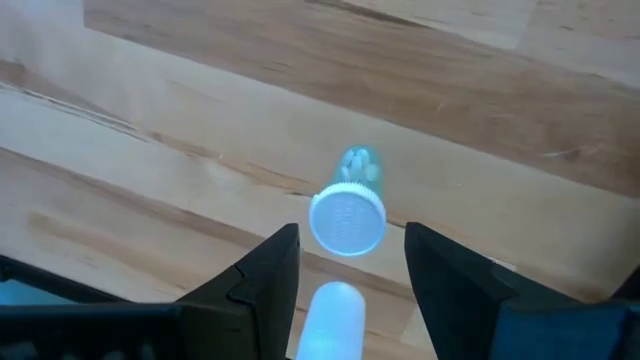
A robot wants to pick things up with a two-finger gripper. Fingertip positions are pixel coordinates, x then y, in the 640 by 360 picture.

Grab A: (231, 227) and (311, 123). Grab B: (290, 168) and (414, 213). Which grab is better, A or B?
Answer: B

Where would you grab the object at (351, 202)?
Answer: [[297, 174], [412, 200]]

